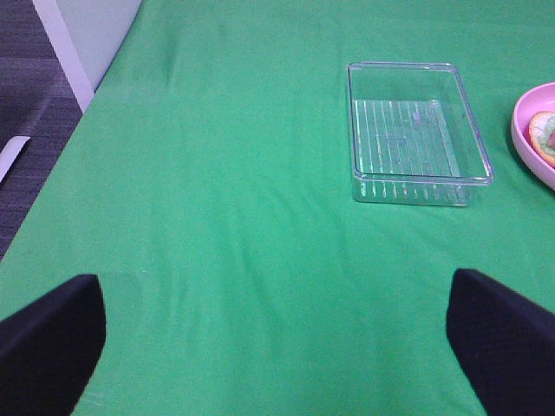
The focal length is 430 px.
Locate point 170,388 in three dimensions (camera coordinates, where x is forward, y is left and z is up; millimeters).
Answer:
(337, 82, -156)

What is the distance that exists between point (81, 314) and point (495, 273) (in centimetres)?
39.1

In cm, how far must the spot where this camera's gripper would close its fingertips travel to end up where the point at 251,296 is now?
27.4

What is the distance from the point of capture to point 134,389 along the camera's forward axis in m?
0.34

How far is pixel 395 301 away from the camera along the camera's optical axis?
15.09 inches

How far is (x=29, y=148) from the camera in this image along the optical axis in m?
1.57

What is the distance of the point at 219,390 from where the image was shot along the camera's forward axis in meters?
0.34

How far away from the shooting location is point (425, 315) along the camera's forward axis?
375 mm

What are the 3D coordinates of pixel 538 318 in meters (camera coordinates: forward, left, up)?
(0.090, -0.055, -0.027)

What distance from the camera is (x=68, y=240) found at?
0.42m

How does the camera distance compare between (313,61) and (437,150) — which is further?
(313,61)

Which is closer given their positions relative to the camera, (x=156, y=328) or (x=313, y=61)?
(x=156, y=328)

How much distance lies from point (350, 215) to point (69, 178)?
1.018 ft

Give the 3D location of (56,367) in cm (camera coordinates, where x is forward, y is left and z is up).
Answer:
(9.6, 4.9, -4.0)

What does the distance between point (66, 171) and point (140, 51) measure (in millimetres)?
242

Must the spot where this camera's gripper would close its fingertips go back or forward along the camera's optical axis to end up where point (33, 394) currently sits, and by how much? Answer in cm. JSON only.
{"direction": "back", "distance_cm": 3.3}

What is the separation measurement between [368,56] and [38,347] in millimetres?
614

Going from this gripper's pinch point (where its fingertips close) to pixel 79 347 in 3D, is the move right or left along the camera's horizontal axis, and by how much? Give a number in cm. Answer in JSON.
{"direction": "left", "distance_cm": 4.8}

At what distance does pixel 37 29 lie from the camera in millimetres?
2097

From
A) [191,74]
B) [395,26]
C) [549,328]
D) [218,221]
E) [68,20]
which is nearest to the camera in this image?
[549,328]

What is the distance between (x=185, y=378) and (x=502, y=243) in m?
0.32

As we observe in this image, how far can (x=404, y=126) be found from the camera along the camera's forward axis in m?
0.53

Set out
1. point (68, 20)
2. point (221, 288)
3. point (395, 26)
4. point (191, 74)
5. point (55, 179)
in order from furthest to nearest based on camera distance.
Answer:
point (395, 26) > point (191, 74) > point (68, 20) > point (55, 179) > point (221, 288)

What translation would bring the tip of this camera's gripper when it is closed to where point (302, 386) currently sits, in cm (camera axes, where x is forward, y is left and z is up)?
(21.7, -2.1, -12.3)

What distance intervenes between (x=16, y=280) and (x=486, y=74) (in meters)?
0.62

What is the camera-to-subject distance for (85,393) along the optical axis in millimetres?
335

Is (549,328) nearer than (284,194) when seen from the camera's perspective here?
Yes
